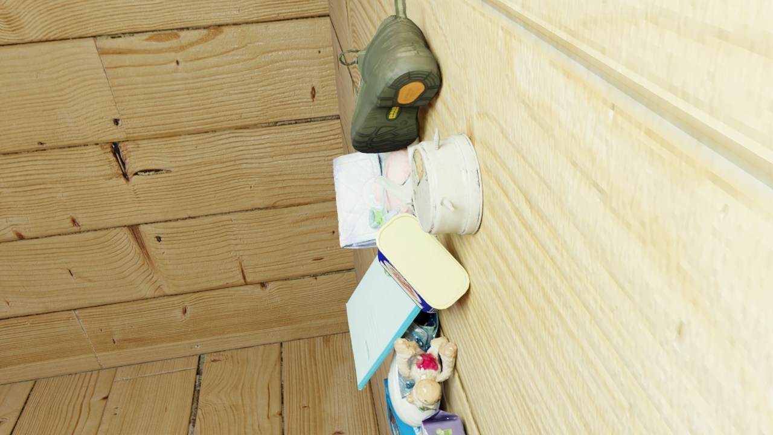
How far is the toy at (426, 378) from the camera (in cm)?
75.1
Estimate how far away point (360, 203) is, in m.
0.905
